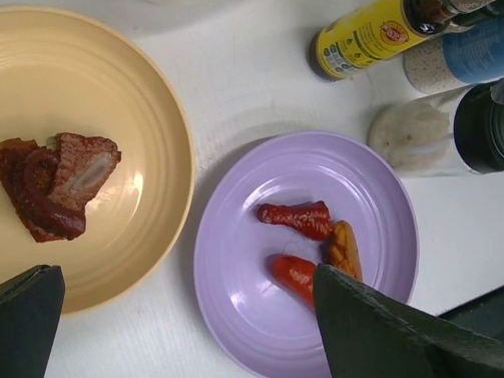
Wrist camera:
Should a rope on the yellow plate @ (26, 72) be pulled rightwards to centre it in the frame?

yes

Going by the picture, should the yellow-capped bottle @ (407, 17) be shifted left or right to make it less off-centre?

left

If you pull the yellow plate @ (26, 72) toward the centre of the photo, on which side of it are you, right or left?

right

